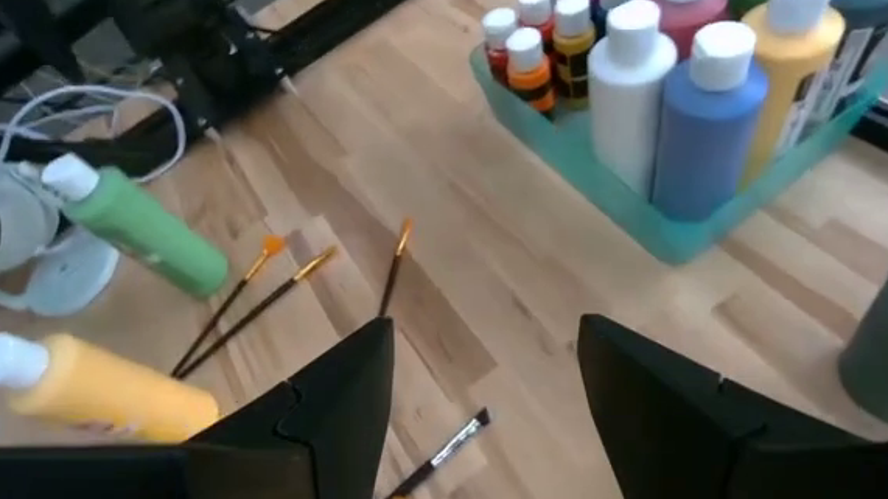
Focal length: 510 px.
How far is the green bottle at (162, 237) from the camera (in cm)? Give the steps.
Real span ≈ 16.5 cm
Edge pixels: (48, 165), (226, 277)
Span in the image = √((226 − 48)² + (277 − 165)²) = 210 px
Distance from the camera = focal length × real span ÷ span in the image = 510 × 16.5 ÷ 210 = 40.1 cm
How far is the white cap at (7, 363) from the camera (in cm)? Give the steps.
Real span ≈ 2.7 cm
Edge pixels: (5, 385), (11, 334)
Span in the image = √((11 − 5)² + (385 − 334)²) = 51 px
Distance from the camera = focal length × real span ÷ span in the image = 510 × 2.7 ÷ 51 = 27.0 cm
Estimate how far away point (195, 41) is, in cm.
54.3
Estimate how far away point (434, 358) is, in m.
0.377
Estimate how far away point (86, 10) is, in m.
0.803
